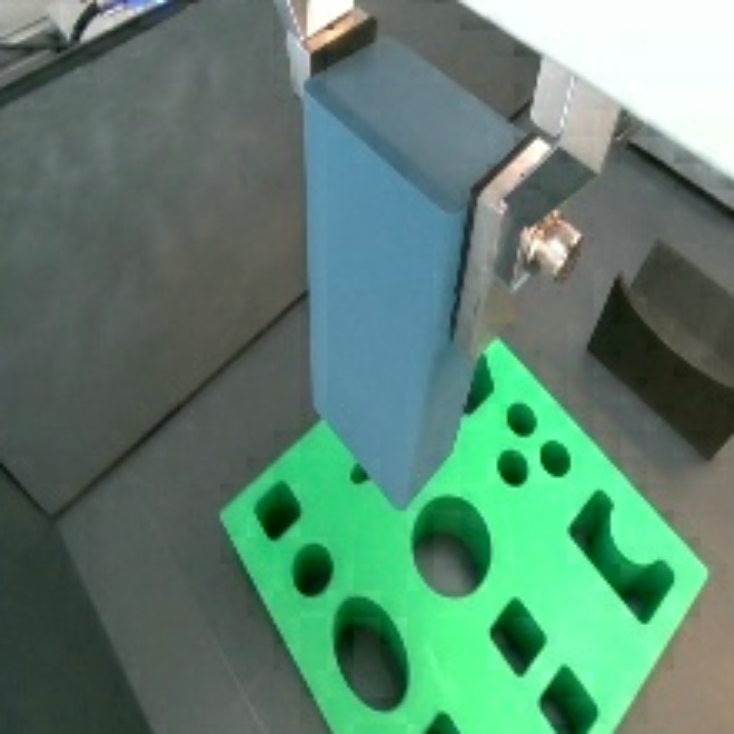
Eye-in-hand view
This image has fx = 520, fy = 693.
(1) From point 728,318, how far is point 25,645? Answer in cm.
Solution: 55.9
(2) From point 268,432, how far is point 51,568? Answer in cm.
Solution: 16.9
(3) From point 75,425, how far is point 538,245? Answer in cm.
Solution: 40.1
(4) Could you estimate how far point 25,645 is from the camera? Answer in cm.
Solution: 29.2
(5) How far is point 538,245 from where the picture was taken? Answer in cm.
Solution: 10.8
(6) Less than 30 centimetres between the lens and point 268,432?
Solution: no
